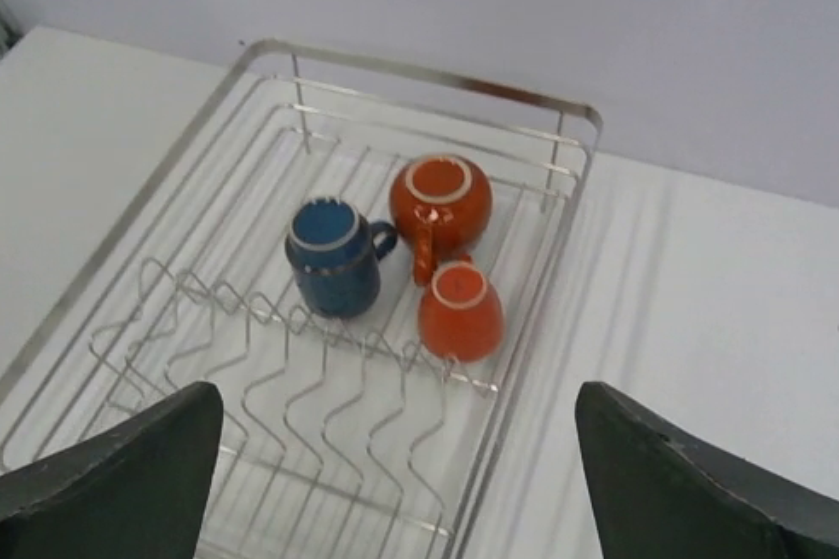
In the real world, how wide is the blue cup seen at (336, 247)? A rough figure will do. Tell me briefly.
The true width of the blue cup seen at (336, 247) is 8 centimeters.
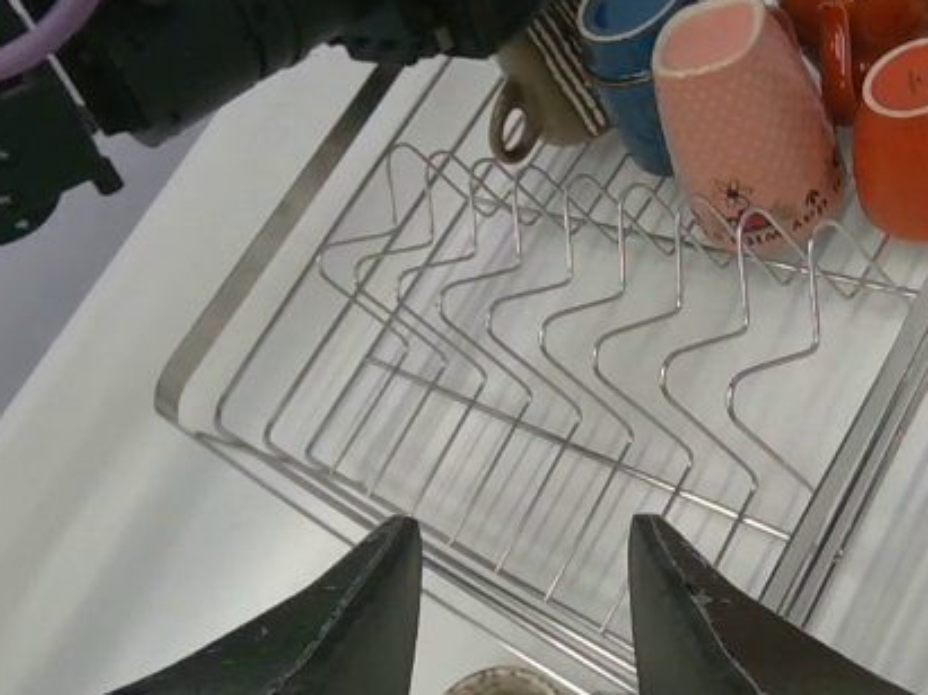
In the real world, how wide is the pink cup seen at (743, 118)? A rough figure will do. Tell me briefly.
The true width of the pink cup seen at (743, 118) is 6 centimeters.
